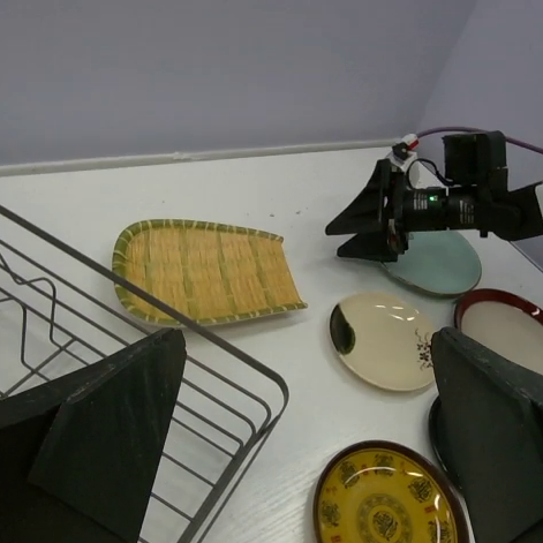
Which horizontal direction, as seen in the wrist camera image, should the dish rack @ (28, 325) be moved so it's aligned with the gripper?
right
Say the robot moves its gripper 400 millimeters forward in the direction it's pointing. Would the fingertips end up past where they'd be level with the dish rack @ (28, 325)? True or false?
true
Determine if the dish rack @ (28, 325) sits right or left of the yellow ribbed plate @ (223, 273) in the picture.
left
